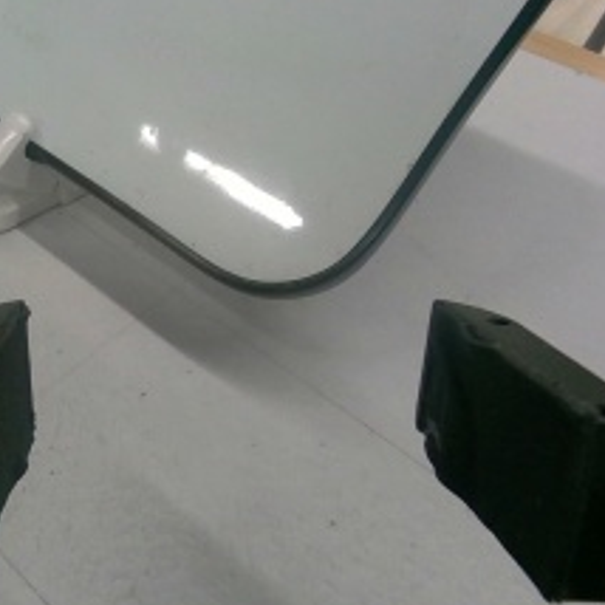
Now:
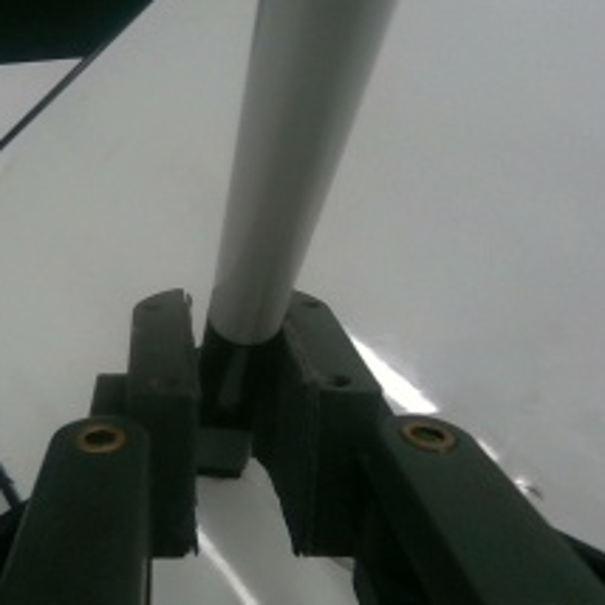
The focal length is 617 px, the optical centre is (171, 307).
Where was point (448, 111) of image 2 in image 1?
out of view
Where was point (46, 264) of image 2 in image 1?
out of view
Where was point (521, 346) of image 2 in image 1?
out of view
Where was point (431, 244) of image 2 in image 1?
out of view
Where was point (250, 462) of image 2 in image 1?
out of view
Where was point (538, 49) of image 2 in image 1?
out of view
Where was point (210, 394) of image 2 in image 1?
out of view
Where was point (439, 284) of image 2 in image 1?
out of view
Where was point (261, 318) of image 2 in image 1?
out of view
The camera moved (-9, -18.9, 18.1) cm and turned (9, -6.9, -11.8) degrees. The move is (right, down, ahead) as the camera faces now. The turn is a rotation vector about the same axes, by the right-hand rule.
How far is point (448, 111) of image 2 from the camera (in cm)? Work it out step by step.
In image 1: out of view, so can't triangulate
Depth ≈ 12.7 cm
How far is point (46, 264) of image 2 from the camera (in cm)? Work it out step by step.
In image 1: out of view, so can't triangulate
Depth ≈ 15.7 cm
